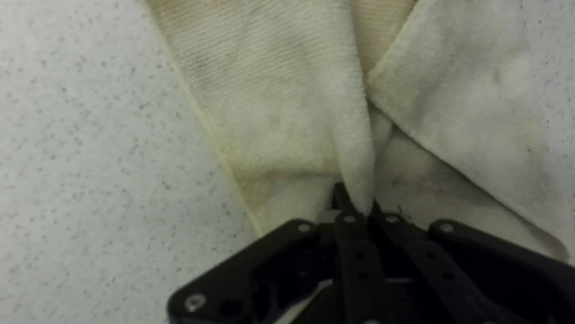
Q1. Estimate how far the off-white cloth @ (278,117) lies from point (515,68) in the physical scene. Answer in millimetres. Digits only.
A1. 133

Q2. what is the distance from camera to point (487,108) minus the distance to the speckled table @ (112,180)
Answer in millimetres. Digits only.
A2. 34

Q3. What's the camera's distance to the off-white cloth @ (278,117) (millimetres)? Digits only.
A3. 157

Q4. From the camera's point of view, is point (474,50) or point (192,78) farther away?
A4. point (474,50)

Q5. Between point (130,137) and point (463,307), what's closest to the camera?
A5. point (463,307)

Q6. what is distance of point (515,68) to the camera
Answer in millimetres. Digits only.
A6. 179

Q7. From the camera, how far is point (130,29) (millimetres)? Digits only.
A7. 139

